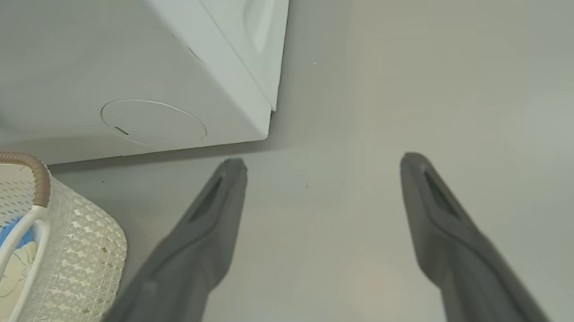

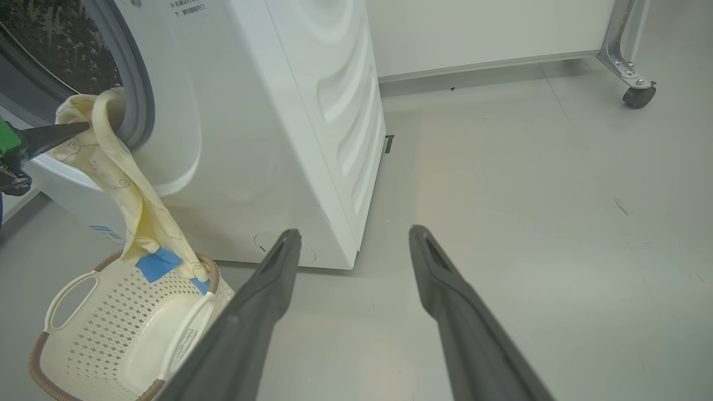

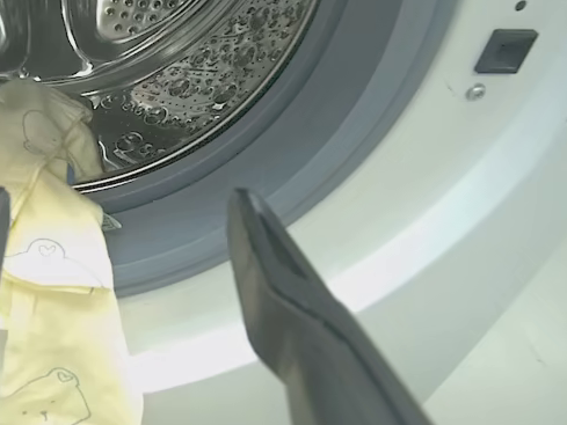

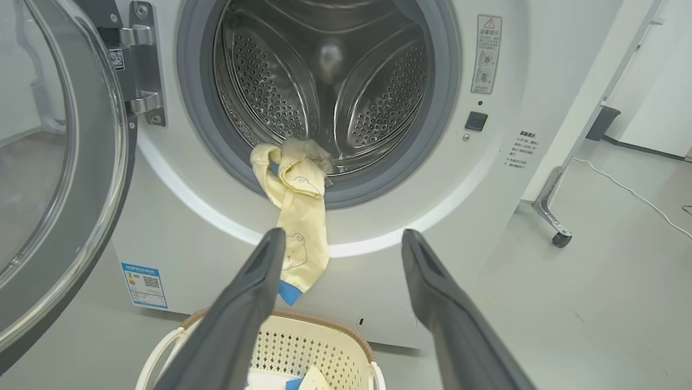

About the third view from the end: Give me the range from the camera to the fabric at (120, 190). Depth: 38.3 centimetres.
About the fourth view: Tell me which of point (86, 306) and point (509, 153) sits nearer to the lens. Looks like point (509, 153).
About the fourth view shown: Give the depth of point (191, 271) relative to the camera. Roughly 51.6 centimetres.
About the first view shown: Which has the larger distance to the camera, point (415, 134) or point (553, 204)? It would be point (415, 134).
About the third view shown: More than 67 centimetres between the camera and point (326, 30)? No
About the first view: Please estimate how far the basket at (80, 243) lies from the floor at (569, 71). roughly 54.7 centimetres
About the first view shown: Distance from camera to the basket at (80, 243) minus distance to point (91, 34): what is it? It's 10.6 centimetres deeper.
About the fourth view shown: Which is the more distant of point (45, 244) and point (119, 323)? Point (119, 323) is deeper.
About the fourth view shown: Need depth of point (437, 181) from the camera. Roughly 43.2 centimetres from the viewpoint.
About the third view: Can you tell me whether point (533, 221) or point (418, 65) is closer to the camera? The closer one is point (418, 65).
